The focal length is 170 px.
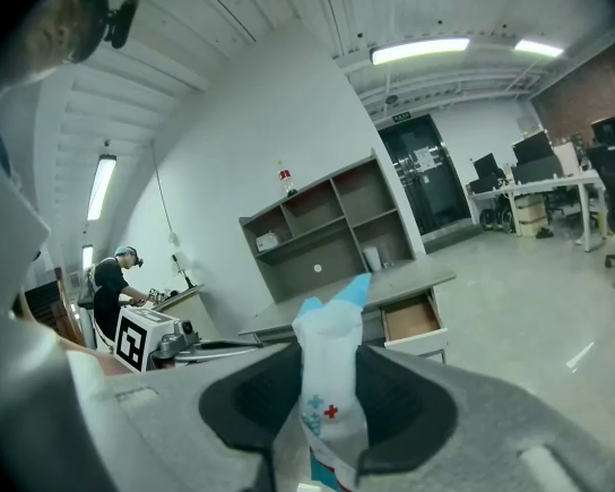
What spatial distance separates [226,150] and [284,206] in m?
0.73

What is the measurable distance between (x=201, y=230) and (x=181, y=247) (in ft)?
1.29

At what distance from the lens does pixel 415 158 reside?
2913mm

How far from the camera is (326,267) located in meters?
1.06

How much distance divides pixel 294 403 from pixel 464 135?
14.739ft

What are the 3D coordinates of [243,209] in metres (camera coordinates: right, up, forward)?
(-0.458, 0.260, 1.195)

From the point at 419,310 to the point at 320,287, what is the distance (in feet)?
2.01

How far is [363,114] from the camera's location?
0.84 metres

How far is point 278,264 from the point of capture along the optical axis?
116.6 cm

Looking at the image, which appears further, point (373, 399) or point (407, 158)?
point (407, 158)

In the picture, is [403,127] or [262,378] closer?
[262,378]

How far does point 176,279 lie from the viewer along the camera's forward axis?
1483 mm

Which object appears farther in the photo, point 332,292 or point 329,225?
point 329,225

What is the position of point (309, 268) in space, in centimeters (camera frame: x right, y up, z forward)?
(1.0, -14.7, 109.6)

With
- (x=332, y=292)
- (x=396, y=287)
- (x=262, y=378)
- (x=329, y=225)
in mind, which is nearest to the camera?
(x=262, y=378)

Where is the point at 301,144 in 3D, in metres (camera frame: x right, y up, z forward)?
(-0.050, 0.631, 0.985)

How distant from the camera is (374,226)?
0.92 metres

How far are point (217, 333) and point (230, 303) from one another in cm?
29.4

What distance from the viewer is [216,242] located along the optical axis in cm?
133.9

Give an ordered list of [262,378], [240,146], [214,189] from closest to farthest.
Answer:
[262,378], [240,146], [214,189]

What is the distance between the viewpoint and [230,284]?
1.35 m

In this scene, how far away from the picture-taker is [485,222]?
2.19m

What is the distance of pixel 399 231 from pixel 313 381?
95.4 centimetres
